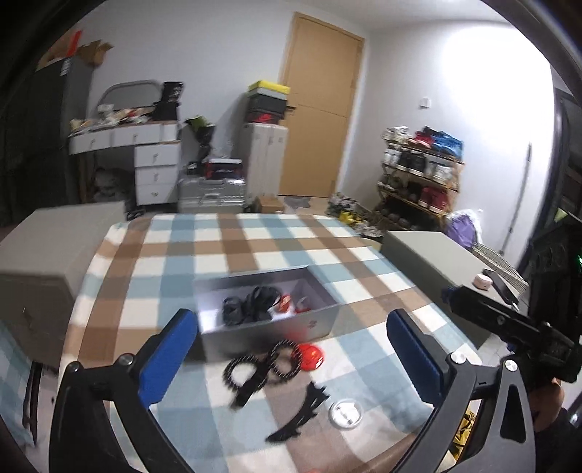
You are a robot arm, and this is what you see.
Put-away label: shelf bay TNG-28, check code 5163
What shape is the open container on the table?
The open container is rectangular.
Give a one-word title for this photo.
Workshop
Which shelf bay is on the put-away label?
Shelf bay TNG-28
The grey open box at (x=313, y=322) is how far from the camera?
27.7 centimetres
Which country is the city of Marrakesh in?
Marrakesh is in Morocco.
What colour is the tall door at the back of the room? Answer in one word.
Brown
